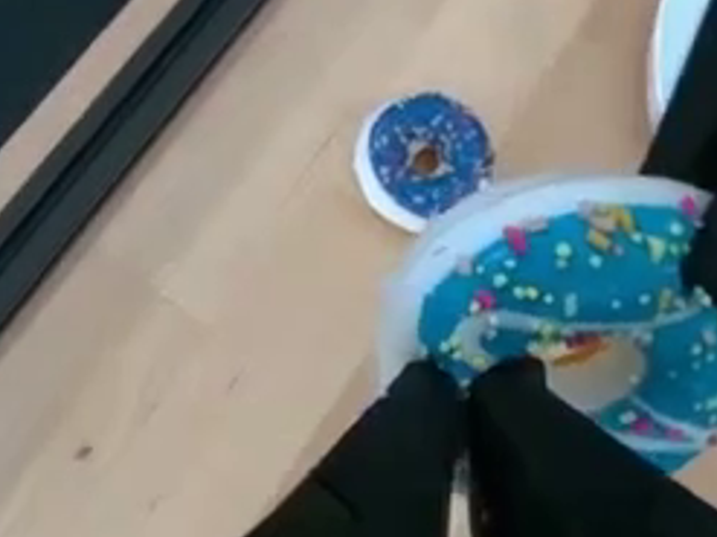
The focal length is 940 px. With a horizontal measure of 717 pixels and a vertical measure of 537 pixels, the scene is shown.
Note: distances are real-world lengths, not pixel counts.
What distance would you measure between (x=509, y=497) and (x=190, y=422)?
0.763 ft

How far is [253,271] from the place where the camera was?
31.9 cm

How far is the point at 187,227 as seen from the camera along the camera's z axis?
316 mm

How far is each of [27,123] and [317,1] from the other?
111 millimetres

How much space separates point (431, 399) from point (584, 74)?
11.65 inches

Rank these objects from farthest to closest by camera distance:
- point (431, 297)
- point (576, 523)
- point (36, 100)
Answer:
point (36, 100) > point (431, 297) > point (576, 523)

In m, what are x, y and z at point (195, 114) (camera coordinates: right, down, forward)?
(-0.056, -0.053, 0.325)

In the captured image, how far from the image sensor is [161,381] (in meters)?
0.305

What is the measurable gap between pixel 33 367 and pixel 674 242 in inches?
9.33

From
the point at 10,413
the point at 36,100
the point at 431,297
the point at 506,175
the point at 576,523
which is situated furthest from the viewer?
the point at 36,100

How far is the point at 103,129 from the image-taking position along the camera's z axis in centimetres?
30.5

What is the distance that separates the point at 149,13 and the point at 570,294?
25.8cm

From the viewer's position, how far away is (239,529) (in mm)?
302

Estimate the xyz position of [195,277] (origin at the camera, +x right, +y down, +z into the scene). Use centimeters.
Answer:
(-5.4, 0.3, 31.4)

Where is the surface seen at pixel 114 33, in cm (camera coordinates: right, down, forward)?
(-8.5, -8.2, 32.6)

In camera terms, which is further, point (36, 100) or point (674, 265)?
point (36, 100)

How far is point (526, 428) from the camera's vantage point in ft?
0.280

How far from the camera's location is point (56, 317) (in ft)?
0.988

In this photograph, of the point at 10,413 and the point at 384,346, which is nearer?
the point at 384,346

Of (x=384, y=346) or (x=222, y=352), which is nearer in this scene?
(x=384, y=346)

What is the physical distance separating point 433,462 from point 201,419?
23.7 cm

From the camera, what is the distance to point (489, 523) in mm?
93

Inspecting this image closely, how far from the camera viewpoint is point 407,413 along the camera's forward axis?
8.8cm
